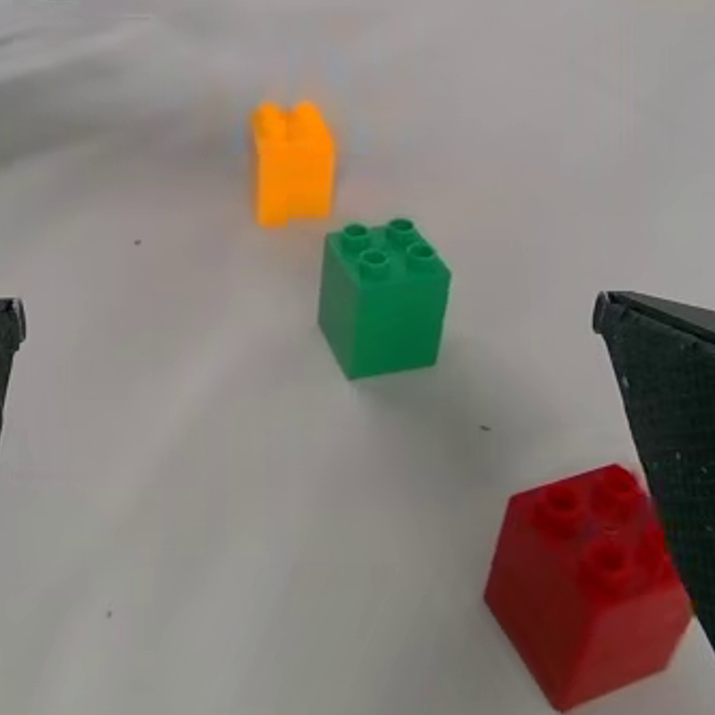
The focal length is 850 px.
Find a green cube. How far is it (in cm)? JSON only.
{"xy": [384, 279], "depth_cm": 25.2}
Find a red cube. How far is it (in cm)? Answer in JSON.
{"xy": [589, 600], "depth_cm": 16.2}
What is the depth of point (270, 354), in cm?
27.4
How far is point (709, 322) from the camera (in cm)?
8.6
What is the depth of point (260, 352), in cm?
27.5
